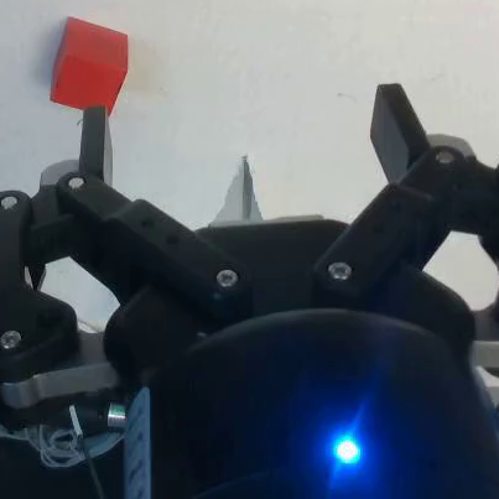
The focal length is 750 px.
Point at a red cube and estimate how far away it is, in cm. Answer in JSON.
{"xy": [91, 66], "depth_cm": 56.7}
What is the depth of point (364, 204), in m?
0.746
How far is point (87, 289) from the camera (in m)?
0.837
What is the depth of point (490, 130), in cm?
68.3
